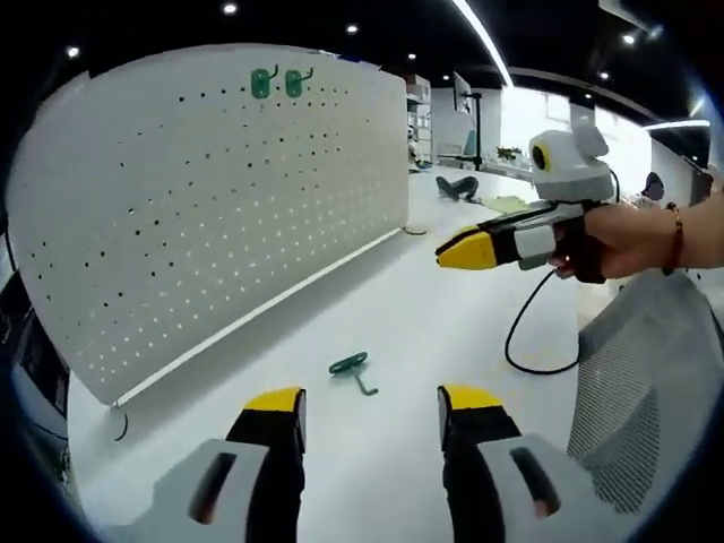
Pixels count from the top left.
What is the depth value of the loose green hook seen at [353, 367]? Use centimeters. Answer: 24 centimeters
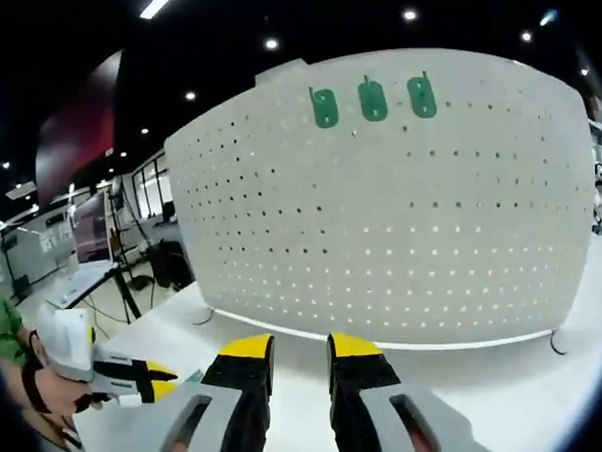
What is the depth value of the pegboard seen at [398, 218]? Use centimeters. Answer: 20 centimeters
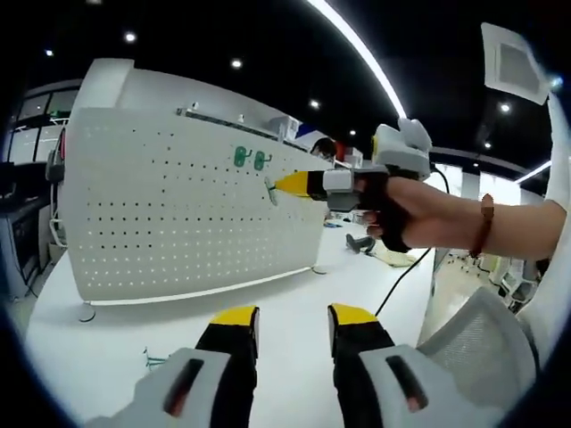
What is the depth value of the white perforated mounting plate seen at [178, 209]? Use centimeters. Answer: 31 centimeters
